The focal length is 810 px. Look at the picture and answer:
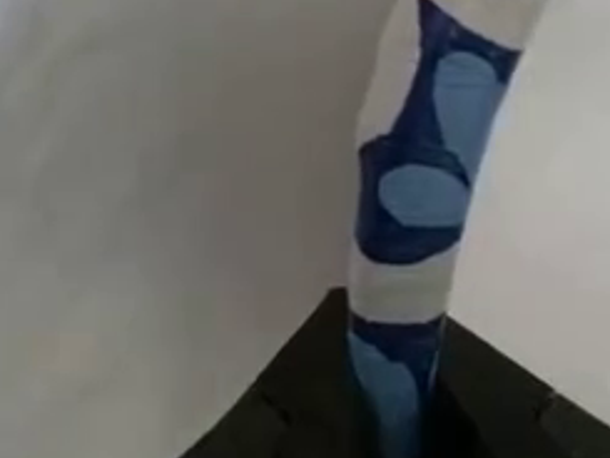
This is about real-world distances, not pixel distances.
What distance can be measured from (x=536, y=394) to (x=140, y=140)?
0.080 meters

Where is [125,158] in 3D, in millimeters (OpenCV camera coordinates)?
(-30, -12, 132)

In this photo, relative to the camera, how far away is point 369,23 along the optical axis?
135 millimetres

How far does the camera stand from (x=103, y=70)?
5.00 inches

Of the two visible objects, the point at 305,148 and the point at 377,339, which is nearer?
the point at 377,339

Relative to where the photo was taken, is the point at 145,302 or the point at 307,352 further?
the point at 145,302

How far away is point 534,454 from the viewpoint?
64 mm

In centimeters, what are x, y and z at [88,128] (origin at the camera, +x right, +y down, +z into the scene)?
(-3.5, -1.6, 12.9)

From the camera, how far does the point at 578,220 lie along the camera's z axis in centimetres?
15.8

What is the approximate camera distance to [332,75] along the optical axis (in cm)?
13.6

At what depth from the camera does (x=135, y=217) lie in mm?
136

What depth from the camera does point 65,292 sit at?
0.454 feet

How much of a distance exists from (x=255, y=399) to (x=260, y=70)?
0.071 metres

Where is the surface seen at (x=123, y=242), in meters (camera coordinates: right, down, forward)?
(-0.031, 0.002, 0.137)

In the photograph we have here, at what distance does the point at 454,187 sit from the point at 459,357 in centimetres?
1.9

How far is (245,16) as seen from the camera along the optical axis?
0.129 meters

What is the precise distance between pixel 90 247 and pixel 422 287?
75 mm

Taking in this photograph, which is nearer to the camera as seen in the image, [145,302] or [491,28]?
[491,28]

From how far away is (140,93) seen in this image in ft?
0.425

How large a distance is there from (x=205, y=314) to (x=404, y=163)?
0.079 meters

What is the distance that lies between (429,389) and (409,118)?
0.027m
